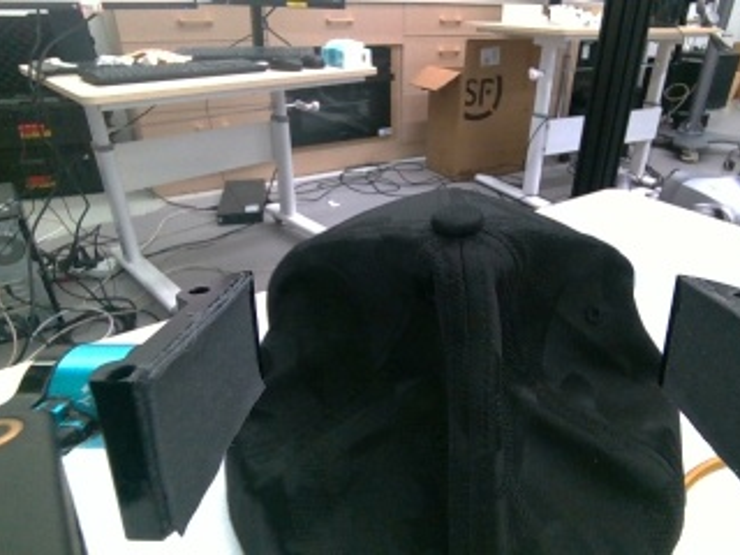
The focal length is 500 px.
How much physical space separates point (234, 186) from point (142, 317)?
98.1 cm

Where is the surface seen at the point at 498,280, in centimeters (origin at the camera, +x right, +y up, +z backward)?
(3.8, -0.1, -14.4)

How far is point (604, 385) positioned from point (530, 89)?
8.310 ft

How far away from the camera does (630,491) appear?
155 mm

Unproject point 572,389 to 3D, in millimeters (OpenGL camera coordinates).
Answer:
(74, -41, -177)

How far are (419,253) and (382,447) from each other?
6.7cm

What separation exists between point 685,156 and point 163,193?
288.3cm

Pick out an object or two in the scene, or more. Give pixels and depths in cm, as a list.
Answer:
- black cap (454,394): 13.5 cm

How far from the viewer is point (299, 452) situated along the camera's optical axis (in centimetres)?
17.8

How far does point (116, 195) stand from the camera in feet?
4.958

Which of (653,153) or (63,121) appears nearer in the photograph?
(63,121)

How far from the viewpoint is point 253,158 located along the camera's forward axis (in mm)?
1800

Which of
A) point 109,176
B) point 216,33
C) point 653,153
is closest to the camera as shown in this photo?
point 109,176

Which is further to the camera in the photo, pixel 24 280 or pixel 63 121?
pixel 63 121

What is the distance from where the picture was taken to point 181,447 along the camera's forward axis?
0.241 feet

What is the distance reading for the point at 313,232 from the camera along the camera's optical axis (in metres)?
1.793

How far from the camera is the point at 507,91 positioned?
2.367 metres

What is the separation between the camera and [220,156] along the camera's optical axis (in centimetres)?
171.5
